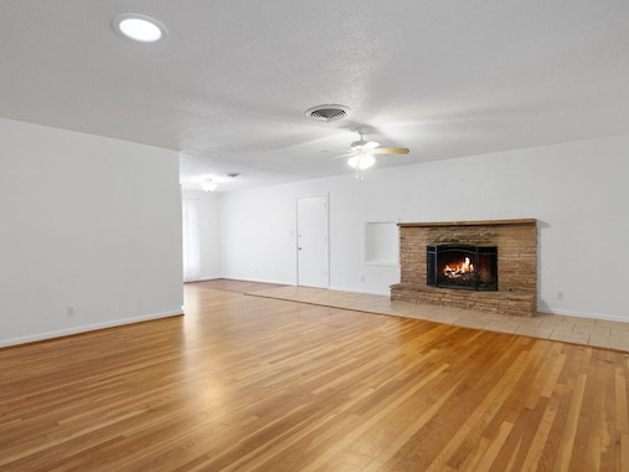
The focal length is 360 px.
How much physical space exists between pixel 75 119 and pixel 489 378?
4.96 metres

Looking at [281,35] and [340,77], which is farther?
[340,77]

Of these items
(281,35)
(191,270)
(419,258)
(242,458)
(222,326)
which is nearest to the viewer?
(242,458)

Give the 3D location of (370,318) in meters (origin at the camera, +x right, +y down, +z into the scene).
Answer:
(0.79, 1.20, 5.35)

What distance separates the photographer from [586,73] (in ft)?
10.4

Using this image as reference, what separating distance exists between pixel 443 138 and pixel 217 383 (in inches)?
166

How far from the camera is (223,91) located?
3.24 metres

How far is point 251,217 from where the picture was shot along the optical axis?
32.7 feet

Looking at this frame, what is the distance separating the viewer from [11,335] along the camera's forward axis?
12.7 feet

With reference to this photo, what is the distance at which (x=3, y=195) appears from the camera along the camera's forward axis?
12.6ft

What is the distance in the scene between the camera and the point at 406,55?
271cm

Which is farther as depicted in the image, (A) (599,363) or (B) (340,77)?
(A) (599,363)

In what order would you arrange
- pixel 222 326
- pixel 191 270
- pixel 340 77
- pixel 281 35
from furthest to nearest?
pixel 191 270 → pixel 222 326 → pixel 340 77 → pixel 281 35

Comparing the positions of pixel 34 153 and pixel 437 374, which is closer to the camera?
pixel 437 374

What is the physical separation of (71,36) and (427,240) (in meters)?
5.98

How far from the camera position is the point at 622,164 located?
5236mm

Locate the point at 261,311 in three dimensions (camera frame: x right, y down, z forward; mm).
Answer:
(-896, 1242, 5930)

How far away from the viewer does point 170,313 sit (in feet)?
17.9

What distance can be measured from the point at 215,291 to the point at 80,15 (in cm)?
671

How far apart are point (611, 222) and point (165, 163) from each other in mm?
6410

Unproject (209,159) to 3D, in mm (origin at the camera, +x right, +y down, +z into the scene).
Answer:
(-1814, -1299, 6095)

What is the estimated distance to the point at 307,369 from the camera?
3317 mm

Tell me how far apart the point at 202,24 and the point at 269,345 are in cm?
312
